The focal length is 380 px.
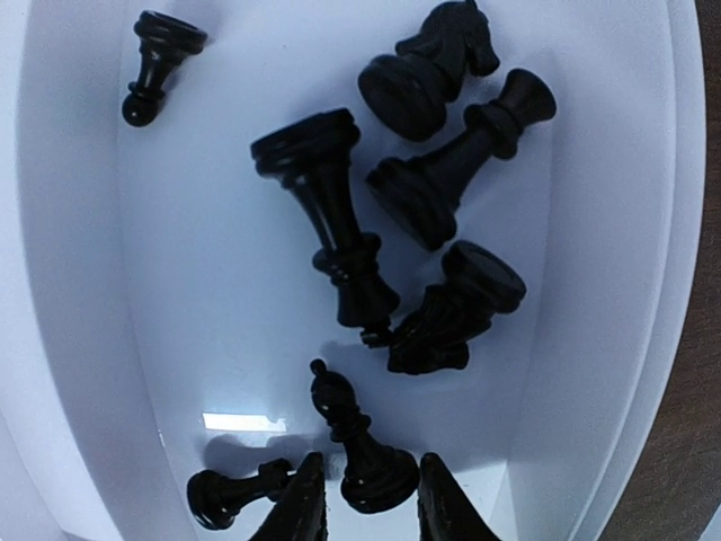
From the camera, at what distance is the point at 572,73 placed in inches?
2.46

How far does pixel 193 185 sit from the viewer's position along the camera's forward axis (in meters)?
0.075

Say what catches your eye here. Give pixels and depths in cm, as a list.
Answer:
- knight (423, 68): 5.9 cm
- black bishop (358, 445): 8.5 cm
- small pawn (231, 491): 8.5 cm

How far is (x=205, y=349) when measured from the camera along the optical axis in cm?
8.4

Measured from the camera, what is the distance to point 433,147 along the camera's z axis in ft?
0.236

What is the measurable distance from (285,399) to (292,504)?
0.027 metres

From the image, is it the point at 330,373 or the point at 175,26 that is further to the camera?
the point at 330,373

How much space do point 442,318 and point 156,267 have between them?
2.53 inches

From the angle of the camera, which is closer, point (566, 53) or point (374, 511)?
point (566, 53)

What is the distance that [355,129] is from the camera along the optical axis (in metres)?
0.062

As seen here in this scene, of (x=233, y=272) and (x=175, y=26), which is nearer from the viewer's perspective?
(x=175, y=26)

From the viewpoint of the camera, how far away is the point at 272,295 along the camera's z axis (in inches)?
3.20

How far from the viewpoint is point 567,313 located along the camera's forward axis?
7.1 cm

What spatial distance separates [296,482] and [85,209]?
74mm

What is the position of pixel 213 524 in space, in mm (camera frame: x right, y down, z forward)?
(-42, 71, 83)

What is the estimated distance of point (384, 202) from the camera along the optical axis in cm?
6.6

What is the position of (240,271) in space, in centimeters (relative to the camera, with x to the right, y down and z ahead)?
(-2.7, 0.1, 8.0)

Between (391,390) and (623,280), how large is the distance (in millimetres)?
57
